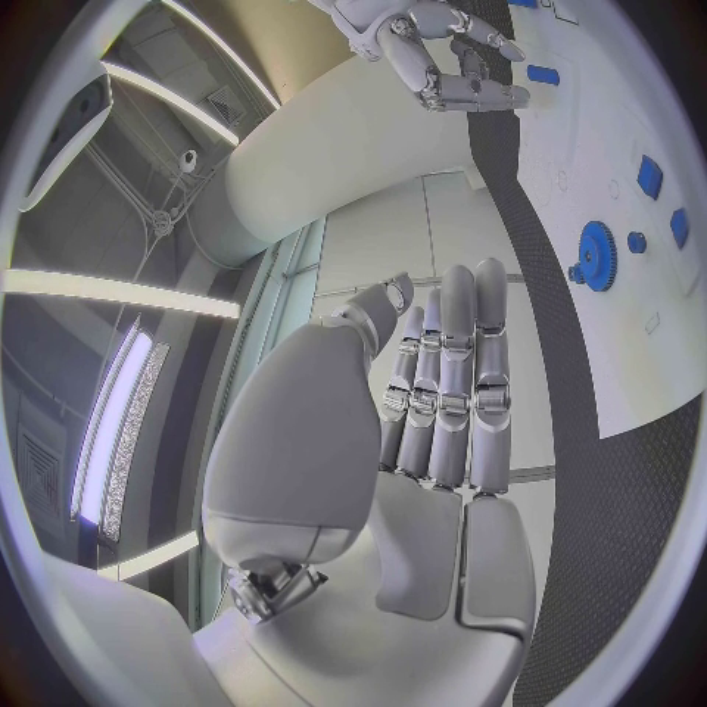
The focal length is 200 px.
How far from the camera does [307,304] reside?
63.15 inches

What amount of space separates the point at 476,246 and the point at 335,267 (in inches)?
40.91

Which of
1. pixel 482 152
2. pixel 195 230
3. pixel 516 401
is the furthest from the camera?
pixel 195 230

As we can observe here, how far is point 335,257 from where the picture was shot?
1531 mm

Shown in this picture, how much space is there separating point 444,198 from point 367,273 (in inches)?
33.36

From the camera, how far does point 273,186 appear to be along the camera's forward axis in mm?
1125

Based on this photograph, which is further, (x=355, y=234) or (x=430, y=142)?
(x=355, y=234)

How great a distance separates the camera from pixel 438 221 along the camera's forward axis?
1297mm

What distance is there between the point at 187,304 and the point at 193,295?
5.9cm

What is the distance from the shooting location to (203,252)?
1.36 metres

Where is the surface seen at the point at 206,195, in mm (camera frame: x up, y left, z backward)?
(1024, 1200, -1137)

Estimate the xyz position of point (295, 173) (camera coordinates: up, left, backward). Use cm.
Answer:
(96.1, 40.8, -107.7)

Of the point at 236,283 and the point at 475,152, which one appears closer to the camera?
the point at 475,152

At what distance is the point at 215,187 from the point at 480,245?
1969 millimetres

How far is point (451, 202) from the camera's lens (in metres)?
1.31

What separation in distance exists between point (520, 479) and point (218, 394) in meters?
1.91

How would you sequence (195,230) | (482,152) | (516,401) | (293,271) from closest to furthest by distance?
(482,152) < (516,401) < (195,230) < (293,271)

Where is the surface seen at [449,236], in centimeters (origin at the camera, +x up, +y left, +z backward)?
(67.0, -64.9, -122.5)

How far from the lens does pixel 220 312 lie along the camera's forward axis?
1122 mm

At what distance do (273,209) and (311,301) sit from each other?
65.3cm

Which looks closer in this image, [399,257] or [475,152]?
[475,152]

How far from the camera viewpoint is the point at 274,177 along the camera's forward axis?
3.547 feet

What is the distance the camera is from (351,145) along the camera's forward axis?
0.96 metres
